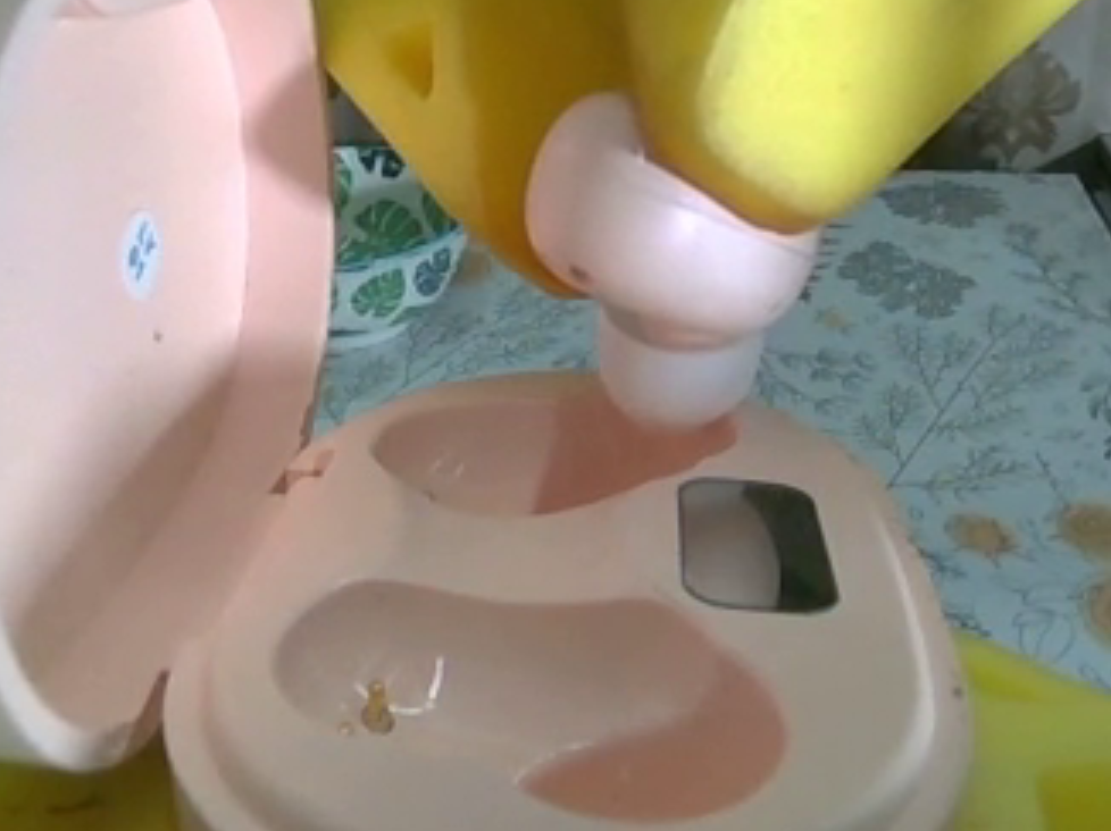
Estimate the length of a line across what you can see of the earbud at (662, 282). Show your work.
Real size ~ 1.9 cm
Edge pixels: (530, 189), (761, 352)
Size in the image = sqrt((761 - 530)**2 + (352 - 189)**2) = 283 px
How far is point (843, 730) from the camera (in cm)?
6.3
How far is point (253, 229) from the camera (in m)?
0.095
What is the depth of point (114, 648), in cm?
6.9
